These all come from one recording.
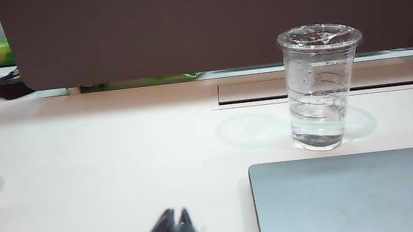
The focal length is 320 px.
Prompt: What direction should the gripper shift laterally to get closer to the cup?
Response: Right

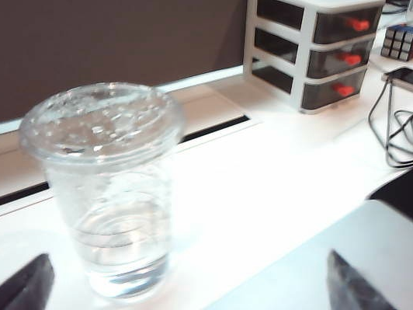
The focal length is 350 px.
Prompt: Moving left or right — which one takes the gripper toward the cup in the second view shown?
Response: Left

